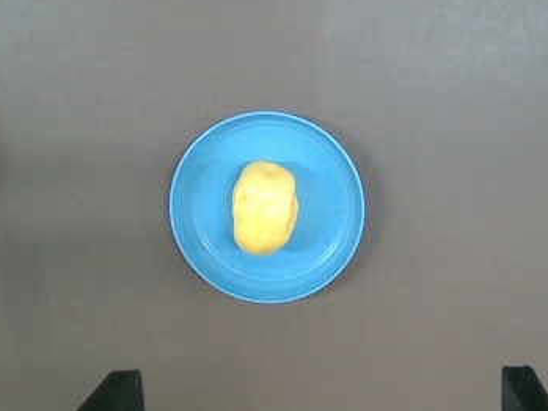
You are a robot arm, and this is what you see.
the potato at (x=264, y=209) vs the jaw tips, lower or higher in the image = higher
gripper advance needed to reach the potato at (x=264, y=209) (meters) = 0.416
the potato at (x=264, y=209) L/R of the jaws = left
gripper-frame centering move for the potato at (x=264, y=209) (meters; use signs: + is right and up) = (-0.079, -0.038)
